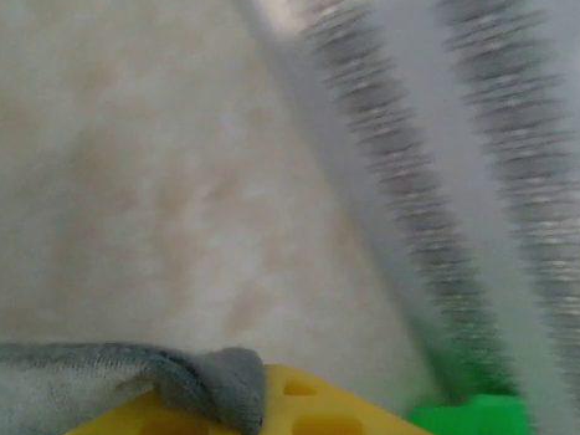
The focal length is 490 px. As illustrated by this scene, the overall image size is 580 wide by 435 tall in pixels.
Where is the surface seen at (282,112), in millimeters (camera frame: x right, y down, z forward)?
(-9, -115, 536)

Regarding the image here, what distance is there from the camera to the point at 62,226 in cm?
32.9

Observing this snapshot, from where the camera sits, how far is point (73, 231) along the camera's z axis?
335 millimetres

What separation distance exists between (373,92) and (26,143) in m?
0.354

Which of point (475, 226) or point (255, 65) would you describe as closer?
point (255, 65)

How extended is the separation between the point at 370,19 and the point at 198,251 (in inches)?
10.95

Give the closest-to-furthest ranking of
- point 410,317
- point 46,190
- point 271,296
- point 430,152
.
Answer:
point 46,190, point 271,296, point 430,152, point 410,317

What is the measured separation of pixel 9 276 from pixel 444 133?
43.2 cm

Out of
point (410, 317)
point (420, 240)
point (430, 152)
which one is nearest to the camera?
point (430, 152)

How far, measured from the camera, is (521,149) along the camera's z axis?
0.508 metres

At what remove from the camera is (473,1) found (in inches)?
17.06

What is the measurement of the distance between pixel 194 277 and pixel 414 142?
0.290m

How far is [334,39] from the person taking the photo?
50.8cm

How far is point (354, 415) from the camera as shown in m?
0.073

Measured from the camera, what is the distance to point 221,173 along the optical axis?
1.494 ft

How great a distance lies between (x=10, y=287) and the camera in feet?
0.975

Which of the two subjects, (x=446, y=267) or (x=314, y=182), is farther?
(x=446, y=267)

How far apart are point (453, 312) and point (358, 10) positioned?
1.446 feet

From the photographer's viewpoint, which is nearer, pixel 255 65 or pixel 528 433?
pixel 255 65

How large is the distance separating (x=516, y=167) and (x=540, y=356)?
317mm

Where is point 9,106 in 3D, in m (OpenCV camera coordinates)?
(-0.186, -0.074, 0.306)

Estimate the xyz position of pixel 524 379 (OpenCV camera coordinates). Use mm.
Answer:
(342, 237, 744)

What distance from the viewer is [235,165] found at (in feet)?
1.543
